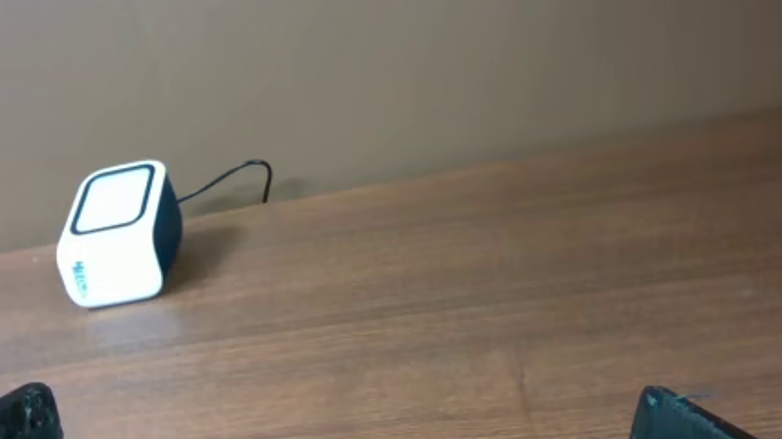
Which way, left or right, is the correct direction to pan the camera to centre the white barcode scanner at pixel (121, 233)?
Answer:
Left
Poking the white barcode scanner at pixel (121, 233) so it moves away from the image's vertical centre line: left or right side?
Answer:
Right
